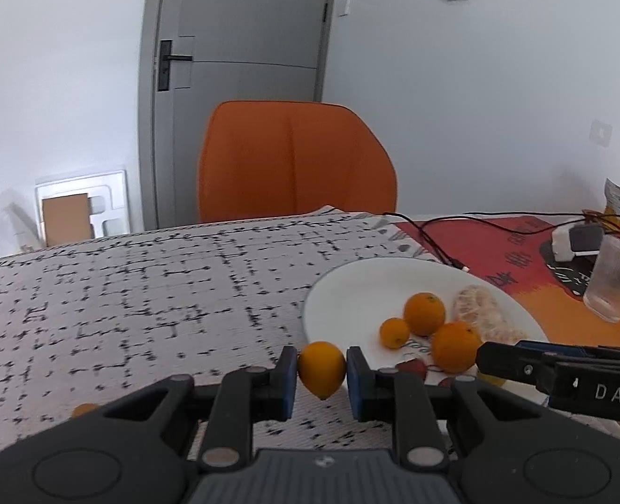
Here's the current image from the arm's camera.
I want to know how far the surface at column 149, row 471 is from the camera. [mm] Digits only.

49

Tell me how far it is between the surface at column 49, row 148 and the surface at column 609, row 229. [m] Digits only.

1.887

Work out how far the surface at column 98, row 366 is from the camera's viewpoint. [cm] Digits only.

21.5

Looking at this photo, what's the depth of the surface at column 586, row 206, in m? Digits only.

0.606

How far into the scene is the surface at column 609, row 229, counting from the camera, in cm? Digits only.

43.0

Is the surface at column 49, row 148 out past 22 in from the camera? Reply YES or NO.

YES

